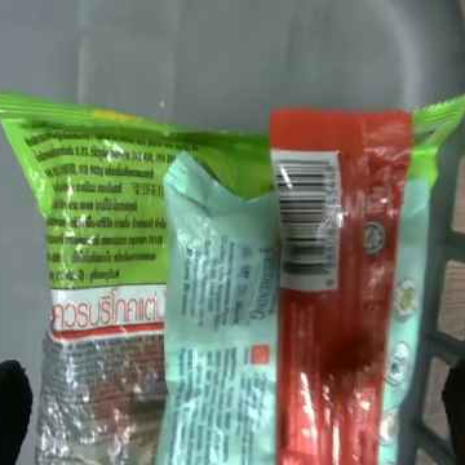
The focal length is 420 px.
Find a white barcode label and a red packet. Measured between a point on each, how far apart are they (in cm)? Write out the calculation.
White barcode label: pixel (306, 169), depth ≈ 9.7 cm
Red packet: pixel (340, 153), depth ≈ 9.8 cm
Gap in the image plane ≈ 0.9 cm
Depth gap = 9.8 − 9.7 = 0.1 cm
Straight-line distance = √(gap in the image plane² + depth gap²) = √(0.9² + 0.1²) = 0.9 cm
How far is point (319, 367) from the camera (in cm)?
10.5
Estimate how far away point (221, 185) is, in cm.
11.4
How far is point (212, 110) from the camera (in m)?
0.152
